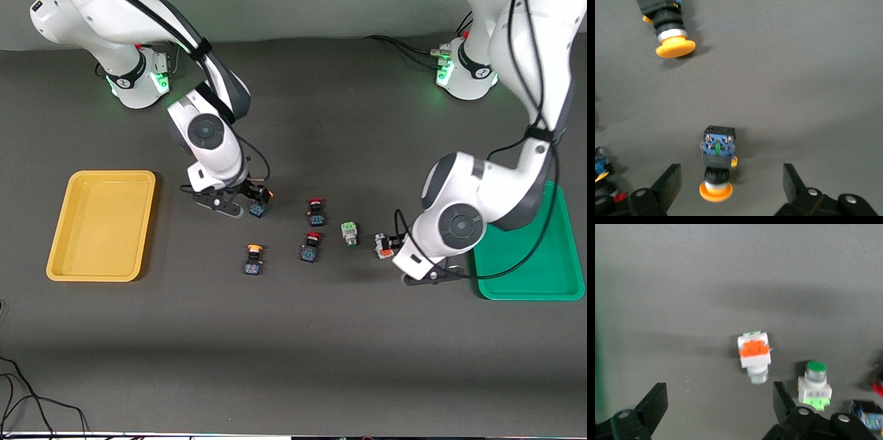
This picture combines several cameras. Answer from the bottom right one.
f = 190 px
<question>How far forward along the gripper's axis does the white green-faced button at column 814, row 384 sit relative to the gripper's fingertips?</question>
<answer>85 mm.</answer>
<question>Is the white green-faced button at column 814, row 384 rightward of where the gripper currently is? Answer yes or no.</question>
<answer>Yes.</answer>
